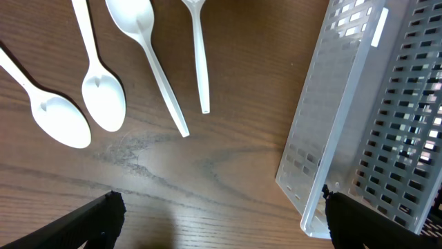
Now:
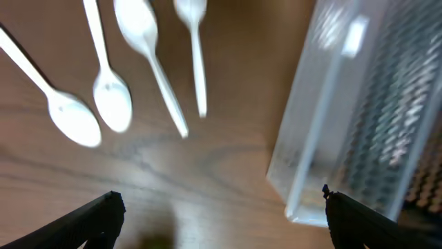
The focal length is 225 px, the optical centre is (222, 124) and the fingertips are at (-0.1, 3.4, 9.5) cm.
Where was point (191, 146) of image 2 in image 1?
[192, 148]
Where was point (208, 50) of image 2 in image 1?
[211, 42]
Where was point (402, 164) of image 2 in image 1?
[431, 169]
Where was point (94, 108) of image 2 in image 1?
[82, 107]
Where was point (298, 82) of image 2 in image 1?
[312, 77]
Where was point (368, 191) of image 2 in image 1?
[389, 197]
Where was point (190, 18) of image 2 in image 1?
out of view
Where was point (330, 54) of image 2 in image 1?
[351, 43]
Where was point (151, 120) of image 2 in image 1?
[147, 119]
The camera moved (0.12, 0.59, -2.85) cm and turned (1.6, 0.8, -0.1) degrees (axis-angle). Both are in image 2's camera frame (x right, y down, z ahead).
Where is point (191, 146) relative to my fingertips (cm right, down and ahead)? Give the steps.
Match in image 1: (192, 148)
Lens distortion: small
With the camera's turn undone = (192, 148) rotated by (-1.6, -0.8, 0.1) degrees = (189, 154)
Shift in y = 154 - 146 = 8 px, too small to triangulate
Depth ≈ 28.0 cm
Right of the camera = (x - centre x) * depth / focal length = (191 - 222) * 28.0 / 225 = -3.9 cm
Down from the camera = (y - centre y) * depth / focal length = (146 - 124) * 28.0 / 225 = 2.7 cm
Offset = (right, down, depth) - fingertips = (-3.9, 2.7, 28.0) - (-0.1, 3.4, 9.5) = (-3.8, -0.7, 18.5) cm
Between the fingers? no
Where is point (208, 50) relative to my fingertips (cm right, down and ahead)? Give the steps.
Match in image 1: (211, 42)
Lens distortion: small
With the camera's turn undone = (211, 42) rotated by (-1.6, -0.8, 0.1) degrees = (208, 49)
Shift in y = 49 - 50 = -1 px, too small to triangulate
Depth ≈ 26.6 cm
Right of the camera = (x - centre x) * depth / focal length = (208 - 222) * 26.6 / 225 = -1.7 cm
Down from the camera = (y - centre y) * depth / focal length = (50 - 124) * 26.6 / 225 = -8.7 cm
Offset = (right, down, depth) - fingertips = (-1.7, -8.7, 26.6) - (-0.1, 3.4, 9.5) = (-1.6, -12.1, 17.1) cm
Between the fingers? no
